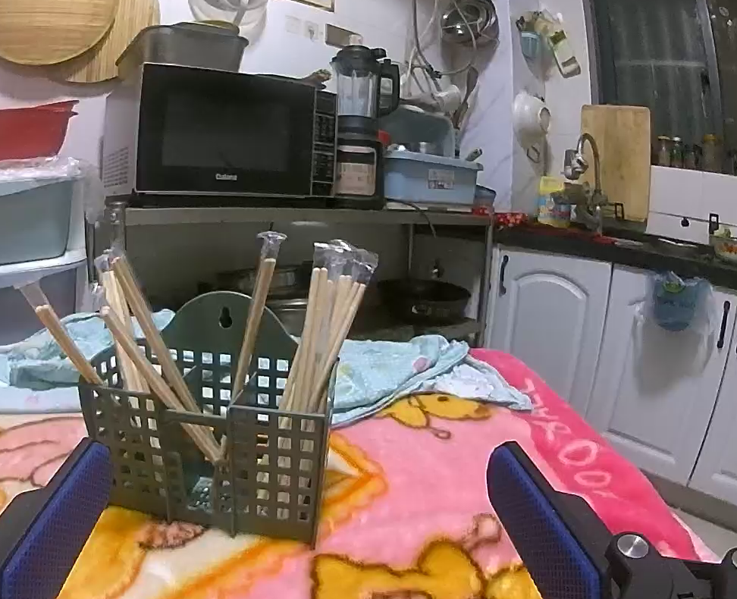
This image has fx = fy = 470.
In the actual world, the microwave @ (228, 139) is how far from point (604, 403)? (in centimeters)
127.1
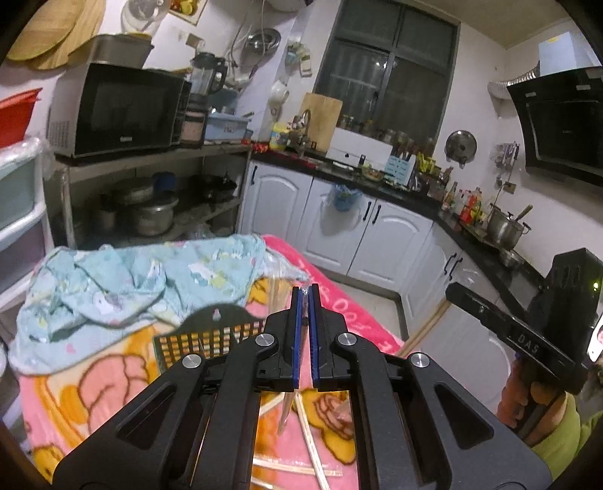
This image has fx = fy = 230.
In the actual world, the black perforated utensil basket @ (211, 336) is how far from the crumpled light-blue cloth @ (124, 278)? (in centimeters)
25.5
